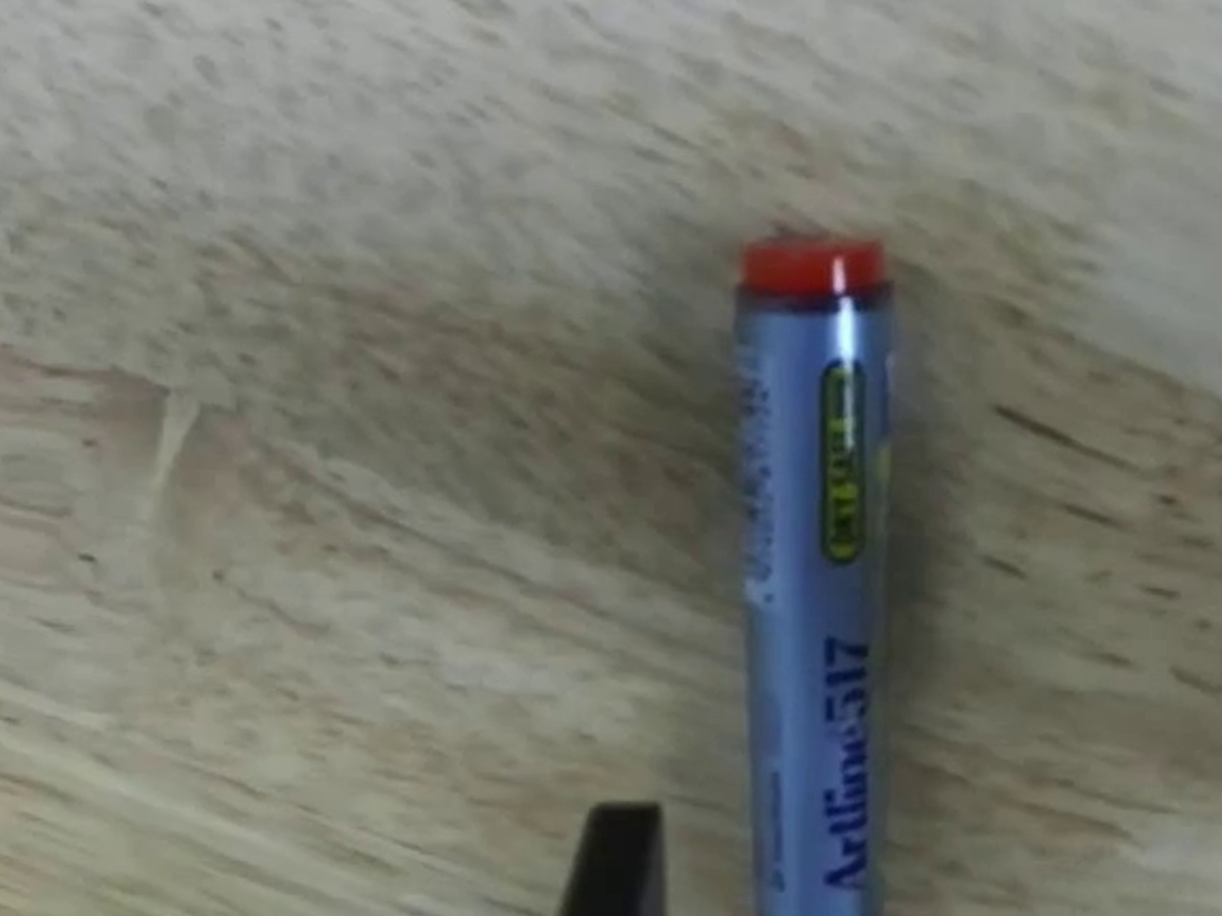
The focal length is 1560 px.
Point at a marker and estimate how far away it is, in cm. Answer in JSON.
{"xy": [817, 330], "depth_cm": 18.0}
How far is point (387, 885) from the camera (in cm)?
22.8
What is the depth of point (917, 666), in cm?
21.5
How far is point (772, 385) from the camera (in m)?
0.18
